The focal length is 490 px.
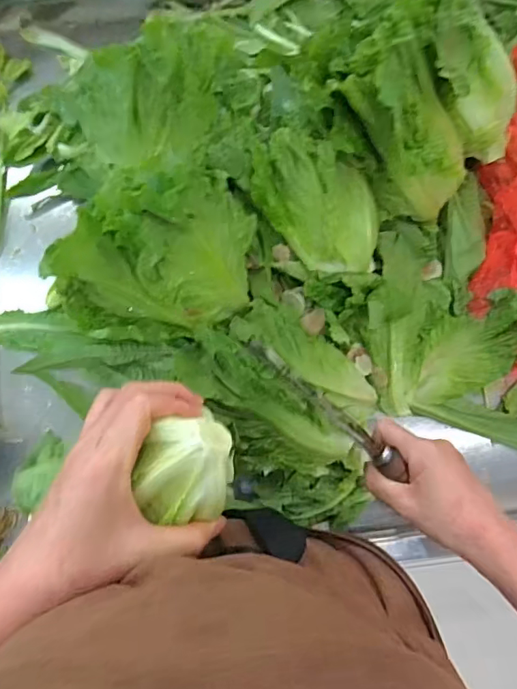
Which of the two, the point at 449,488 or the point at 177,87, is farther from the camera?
the point at 177,87

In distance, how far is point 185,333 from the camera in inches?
22.19

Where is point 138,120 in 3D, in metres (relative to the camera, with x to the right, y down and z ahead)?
(-0.121, -0.226, 0.497)

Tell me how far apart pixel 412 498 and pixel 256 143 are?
14.69 inches

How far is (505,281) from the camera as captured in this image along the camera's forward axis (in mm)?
582

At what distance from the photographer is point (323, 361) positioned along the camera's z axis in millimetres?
567

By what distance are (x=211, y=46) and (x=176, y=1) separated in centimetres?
22.7

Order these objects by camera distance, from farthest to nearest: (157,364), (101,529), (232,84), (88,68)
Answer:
1. (157,364)
2. (232,84)
3. (88,68)
4. (101,529)

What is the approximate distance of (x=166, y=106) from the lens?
50.4 centimetres

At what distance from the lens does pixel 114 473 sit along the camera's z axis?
300 mm

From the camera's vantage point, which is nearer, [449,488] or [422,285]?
[449,488]

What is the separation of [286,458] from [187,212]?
0.949ft

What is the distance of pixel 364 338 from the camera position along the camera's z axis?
1.926 feet

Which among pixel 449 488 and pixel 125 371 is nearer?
pixel 449 488

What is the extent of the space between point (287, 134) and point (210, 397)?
280mm

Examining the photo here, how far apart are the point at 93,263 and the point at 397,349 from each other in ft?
1.134

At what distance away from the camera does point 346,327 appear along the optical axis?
584 mm

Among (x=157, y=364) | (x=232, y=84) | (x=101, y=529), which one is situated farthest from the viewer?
(x=157, y=364)

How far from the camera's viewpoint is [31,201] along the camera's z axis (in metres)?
0.660

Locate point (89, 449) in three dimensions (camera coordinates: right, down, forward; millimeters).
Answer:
(-106, 66, 309)

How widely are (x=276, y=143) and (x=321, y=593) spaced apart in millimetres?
407

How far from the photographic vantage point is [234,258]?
1.749 feet

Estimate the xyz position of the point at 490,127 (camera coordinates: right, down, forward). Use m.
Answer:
(0.253, -0.236, 0.537)
